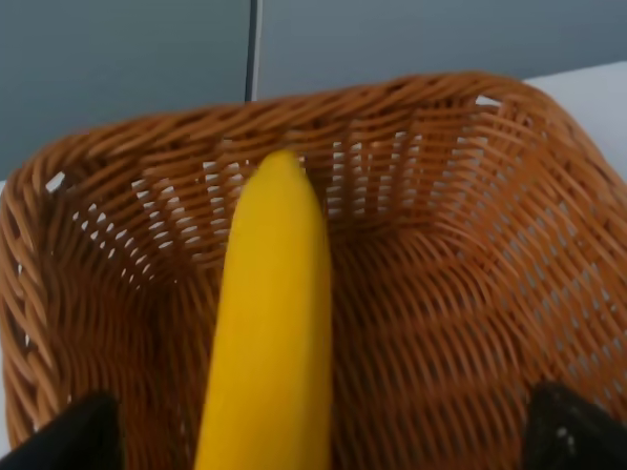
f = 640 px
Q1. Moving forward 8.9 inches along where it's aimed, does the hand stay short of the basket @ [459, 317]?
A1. No.

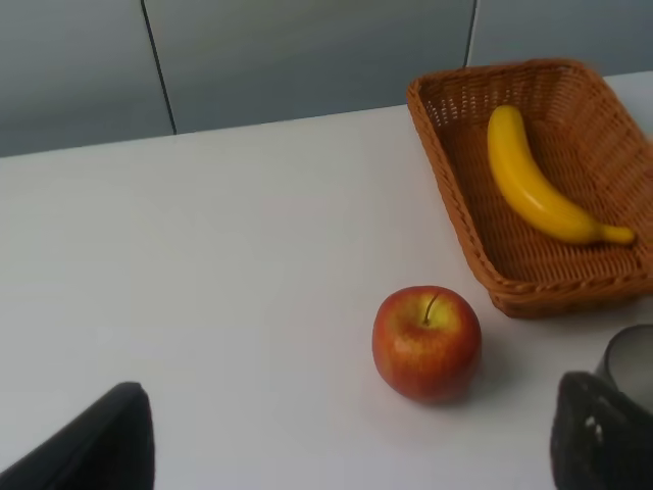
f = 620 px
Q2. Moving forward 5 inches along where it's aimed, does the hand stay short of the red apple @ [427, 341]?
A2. Yes.

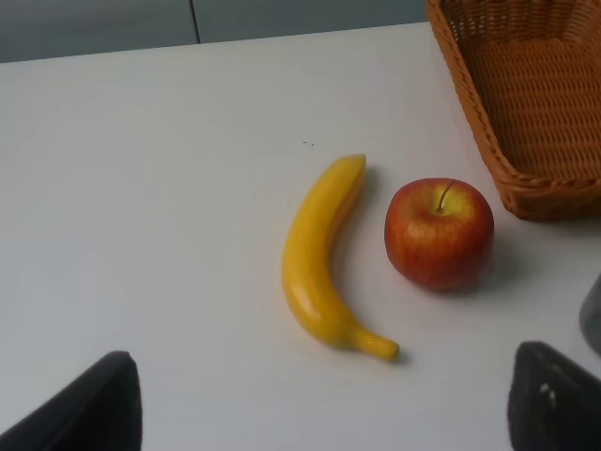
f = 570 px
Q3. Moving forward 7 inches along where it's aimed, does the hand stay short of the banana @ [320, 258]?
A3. Yes.

